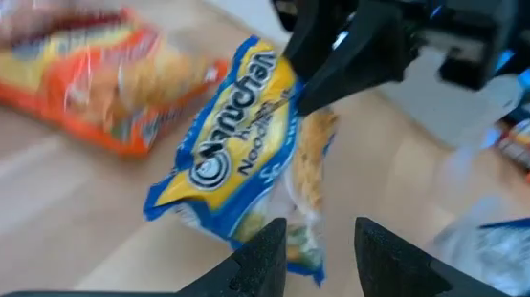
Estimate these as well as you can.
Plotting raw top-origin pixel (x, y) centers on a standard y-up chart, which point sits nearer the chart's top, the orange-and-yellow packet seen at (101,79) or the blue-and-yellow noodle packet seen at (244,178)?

the blue-and-yellow noodle packet

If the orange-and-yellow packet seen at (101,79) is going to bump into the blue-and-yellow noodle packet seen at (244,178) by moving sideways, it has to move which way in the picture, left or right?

right

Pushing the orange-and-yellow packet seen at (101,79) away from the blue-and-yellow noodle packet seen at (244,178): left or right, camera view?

left

